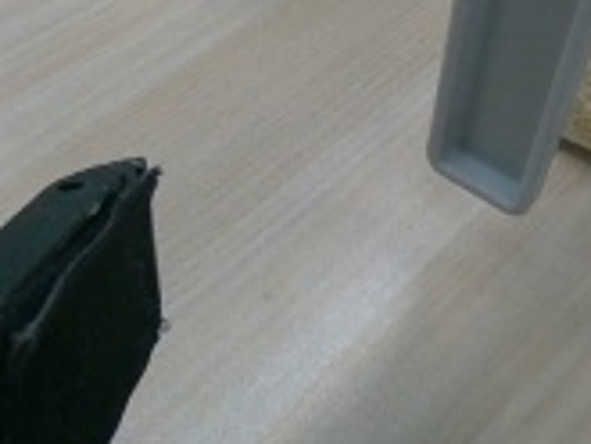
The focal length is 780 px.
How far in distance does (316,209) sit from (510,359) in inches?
2.01

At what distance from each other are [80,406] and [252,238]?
8.7 centimetres

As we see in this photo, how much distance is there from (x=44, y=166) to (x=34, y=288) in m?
0.11

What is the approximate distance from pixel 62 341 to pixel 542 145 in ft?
0.27

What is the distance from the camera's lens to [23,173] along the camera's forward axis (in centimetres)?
17.8

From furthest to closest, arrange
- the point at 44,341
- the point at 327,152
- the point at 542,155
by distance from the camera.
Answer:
the point at 327,152, the point at 542,155, the point at 44,341

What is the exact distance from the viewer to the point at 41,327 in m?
0.07

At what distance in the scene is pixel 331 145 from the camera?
0.18m

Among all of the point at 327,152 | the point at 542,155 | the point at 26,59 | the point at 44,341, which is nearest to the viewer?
the point at 44,341

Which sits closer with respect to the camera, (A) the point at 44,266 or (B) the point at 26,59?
(A) the point at 44,266

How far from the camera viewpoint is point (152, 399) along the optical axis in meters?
0.15

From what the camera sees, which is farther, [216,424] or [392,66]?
[392,66]

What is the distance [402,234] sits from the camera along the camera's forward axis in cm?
16.4

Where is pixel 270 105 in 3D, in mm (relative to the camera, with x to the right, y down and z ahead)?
(-6, -28, 186)

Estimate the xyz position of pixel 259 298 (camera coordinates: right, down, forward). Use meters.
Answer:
(-0.006, 0.015, 0.158)

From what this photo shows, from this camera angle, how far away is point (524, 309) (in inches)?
6.01

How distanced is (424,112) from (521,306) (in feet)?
0.18

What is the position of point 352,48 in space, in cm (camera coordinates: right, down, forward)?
(1.5, -4.4, 19.6)

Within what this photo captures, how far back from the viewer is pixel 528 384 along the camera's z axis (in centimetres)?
14.4

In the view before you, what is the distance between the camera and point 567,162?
0.562 feet

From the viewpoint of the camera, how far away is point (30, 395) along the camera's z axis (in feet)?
0.23

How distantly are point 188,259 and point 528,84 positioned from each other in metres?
0.08
